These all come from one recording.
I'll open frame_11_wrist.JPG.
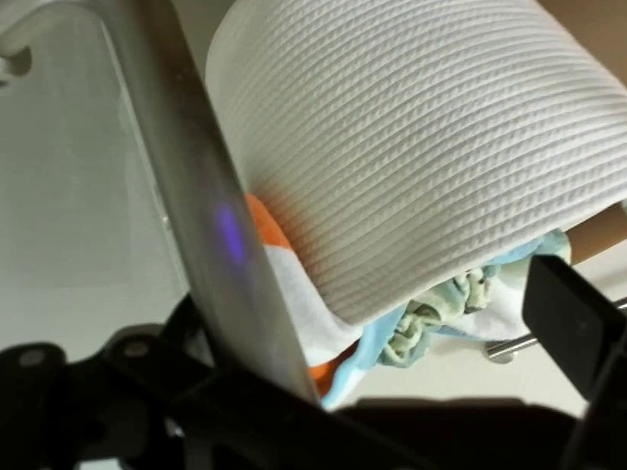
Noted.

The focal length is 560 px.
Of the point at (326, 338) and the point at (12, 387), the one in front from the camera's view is the point at (12, 387).
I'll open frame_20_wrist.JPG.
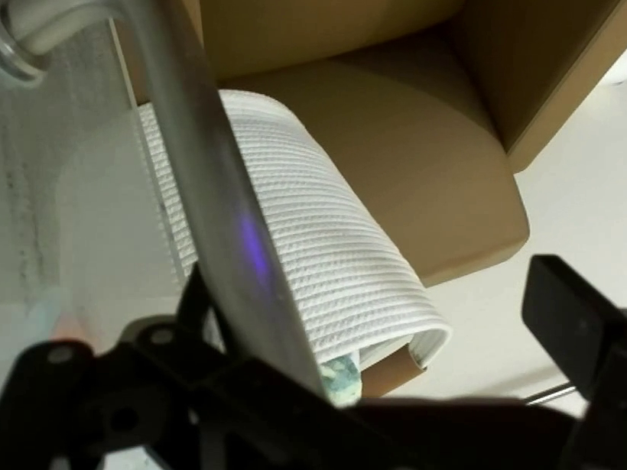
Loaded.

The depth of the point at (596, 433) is 3.2 inches.
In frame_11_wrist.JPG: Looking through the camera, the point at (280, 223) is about 18.3 inches away.
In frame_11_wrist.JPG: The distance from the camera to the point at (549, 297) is 6.0 inches.
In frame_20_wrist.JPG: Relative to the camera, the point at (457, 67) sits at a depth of 39.2 inches.
